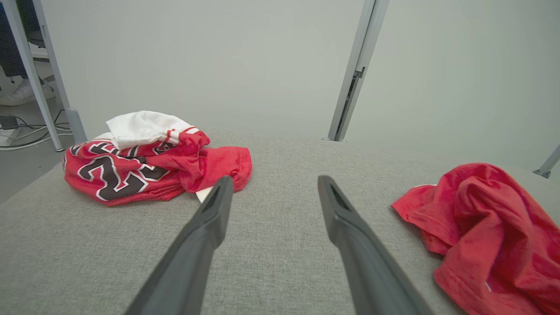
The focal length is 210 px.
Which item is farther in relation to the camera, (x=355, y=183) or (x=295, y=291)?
(x=355, y=183)

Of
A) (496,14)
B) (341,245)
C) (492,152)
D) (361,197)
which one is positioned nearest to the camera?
(341,245)

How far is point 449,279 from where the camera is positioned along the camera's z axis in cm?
18.6

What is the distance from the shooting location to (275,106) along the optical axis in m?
0.782

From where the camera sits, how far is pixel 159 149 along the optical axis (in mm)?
253

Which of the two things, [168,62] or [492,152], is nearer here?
[168,62]

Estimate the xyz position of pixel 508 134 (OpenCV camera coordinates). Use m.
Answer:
(0.944, -0.136, 0.844)

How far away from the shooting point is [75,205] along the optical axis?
0.230 m

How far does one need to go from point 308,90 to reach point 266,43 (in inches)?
7.99

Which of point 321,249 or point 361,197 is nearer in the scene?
point 321,249

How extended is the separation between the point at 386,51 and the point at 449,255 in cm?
69.9

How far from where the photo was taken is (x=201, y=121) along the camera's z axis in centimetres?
80.5

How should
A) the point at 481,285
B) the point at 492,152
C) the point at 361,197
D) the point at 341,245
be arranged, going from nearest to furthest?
the point at 341,245 < the point at 481,285 < the point at 361,197 < the point at 492,152

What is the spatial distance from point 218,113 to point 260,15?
0.345 m

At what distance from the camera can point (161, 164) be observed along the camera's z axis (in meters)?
0.236

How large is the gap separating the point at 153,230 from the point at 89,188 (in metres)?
0.090

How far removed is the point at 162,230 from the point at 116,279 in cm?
5.4

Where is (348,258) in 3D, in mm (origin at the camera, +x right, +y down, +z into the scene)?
(23, 31, 72)

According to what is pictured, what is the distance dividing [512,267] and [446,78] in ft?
2.543

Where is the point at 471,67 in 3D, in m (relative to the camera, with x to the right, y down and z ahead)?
(0.660, -0.347, 0.710)

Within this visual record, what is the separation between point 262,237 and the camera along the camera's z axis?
22.1cm

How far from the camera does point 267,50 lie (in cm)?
68.5

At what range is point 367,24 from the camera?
65.1cm
